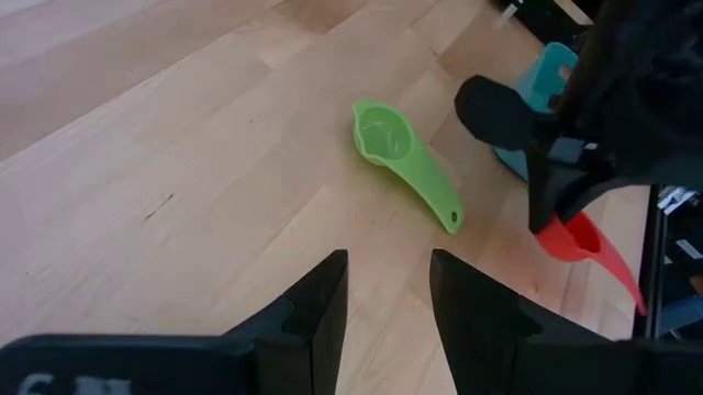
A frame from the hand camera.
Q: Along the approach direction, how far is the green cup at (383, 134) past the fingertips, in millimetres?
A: 210 millimetres from the fingertips.
